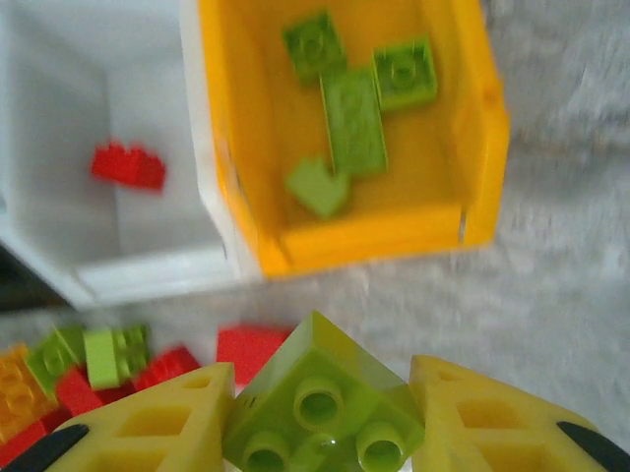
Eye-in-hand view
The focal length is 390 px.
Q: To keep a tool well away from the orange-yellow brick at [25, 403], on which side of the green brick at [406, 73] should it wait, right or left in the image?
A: right
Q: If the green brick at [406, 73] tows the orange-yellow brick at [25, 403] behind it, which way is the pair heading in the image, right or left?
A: right
